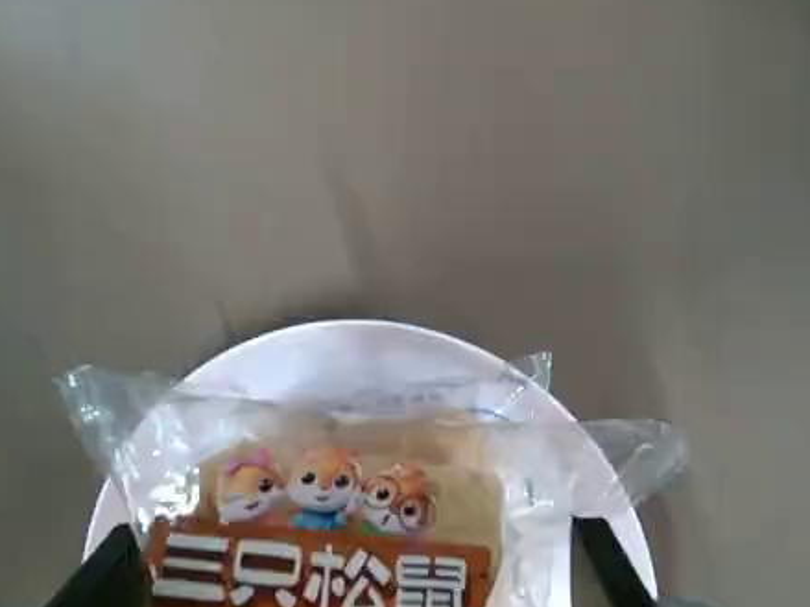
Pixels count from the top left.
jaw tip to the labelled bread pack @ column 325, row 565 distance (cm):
2.0
